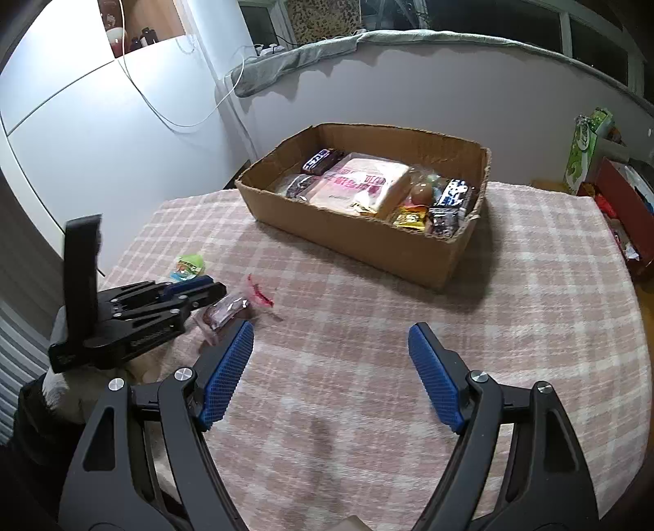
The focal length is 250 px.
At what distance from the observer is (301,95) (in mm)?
616

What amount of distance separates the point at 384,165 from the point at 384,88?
45.0cm

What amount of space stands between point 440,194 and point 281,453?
0.274 meters

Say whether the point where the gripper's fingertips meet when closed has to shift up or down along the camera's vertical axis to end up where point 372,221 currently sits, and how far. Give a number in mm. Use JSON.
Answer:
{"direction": "up", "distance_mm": 62}

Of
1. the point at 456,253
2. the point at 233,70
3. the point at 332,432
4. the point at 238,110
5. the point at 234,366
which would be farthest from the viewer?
the point at 238,110

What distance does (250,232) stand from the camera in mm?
313

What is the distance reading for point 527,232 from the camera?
20.6 centimetres

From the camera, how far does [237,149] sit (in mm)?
765

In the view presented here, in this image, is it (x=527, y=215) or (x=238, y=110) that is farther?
(x=238, y=110)

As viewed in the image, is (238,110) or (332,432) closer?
(332,432)

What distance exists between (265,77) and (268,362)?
73.4 cm

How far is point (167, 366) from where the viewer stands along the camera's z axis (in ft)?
0.671

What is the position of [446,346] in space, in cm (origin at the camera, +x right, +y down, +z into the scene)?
(8.8, 6.7, 16.6)

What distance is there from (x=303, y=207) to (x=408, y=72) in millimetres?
561

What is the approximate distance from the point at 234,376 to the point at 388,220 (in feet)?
0.647

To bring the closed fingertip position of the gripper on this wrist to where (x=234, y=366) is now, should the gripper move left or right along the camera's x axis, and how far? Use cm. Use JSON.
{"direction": "left", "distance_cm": 3.8}

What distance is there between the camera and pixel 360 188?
249 mm

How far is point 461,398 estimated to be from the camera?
0.063 metres

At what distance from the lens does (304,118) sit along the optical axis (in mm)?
675

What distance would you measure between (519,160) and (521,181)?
81mm

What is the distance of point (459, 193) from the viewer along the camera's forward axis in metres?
0.227

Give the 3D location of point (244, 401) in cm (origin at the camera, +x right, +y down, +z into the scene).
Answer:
(-6.7, 11.5, 17.1)

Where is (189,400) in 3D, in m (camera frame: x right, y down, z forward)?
(-0.044, 0.046, 0.062)

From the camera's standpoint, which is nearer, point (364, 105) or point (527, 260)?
point (527, 260)

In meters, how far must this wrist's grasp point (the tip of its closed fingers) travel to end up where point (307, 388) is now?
0.075

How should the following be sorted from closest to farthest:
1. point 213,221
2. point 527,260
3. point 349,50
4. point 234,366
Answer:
point 234,366 → point 527,260 → point 213,221 → point 349,50

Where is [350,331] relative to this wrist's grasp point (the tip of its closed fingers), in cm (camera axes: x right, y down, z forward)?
(1.7, 2.2, 6.7)
